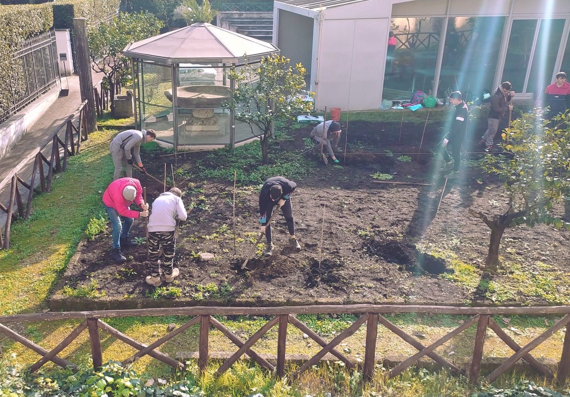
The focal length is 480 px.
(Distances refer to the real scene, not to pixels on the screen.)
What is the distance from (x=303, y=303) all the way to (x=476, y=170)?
23.2 feet

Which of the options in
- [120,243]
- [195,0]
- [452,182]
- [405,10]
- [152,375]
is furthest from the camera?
[195,0]

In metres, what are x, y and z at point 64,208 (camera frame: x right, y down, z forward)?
(-4.35, 0.19, 9.52)

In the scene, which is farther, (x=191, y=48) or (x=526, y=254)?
(x=191, y=48)

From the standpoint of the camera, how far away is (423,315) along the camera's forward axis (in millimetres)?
6848

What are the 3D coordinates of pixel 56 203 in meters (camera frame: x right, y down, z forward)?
(-4.61, 0.10, 9.70)

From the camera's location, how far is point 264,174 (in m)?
11.2

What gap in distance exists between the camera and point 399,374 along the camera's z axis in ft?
18.7

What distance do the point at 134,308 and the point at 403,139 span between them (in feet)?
31.5

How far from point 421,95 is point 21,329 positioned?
14.8m

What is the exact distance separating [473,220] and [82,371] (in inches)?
287

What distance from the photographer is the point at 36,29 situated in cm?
1650

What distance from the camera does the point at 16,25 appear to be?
14352 mm

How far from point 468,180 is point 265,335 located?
23.1 feet

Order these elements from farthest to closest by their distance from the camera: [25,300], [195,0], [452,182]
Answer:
[195,0]
[452,182]
[25,300]

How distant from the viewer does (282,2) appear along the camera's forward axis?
62.8 ft

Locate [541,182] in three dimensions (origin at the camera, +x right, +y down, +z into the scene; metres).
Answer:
(3.61, -0.22, 6.77)

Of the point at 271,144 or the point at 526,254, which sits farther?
the point at 271,144

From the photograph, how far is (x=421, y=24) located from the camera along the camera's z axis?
17.0 m

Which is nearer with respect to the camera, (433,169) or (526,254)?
(526,254)

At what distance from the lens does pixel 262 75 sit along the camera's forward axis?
11484mm

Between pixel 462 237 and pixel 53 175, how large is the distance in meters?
8.84

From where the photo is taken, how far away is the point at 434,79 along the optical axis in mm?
17609
